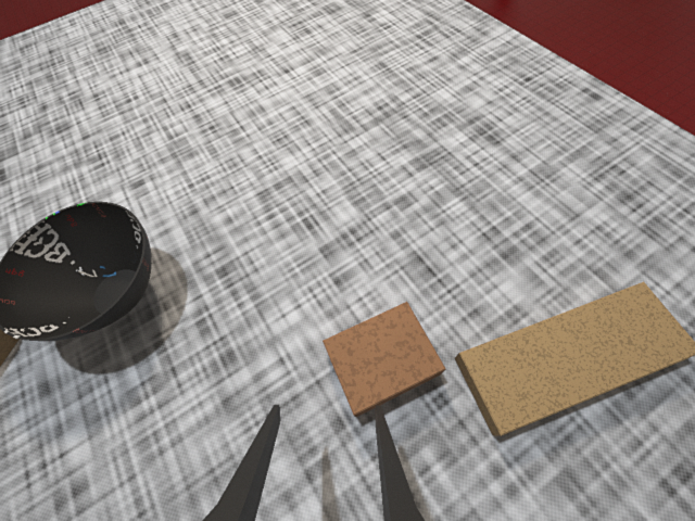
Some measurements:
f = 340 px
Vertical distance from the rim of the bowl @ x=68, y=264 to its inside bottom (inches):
2.1
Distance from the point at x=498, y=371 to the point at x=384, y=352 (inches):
3.0
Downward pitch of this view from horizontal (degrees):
62
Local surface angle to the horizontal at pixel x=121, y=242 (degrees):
54
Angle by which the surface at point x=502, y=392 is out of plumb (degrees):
90
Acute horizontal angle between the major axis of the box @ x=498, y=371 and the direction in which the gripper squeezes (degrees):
20
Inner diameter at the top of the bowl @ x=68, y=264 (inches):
4.2
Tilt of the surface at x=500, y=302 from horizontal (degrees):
0
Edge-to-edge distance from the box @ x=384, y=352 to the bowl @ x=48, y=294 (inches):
5.3
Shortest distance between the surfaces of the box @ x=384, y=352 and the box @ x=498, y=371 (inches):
0.6
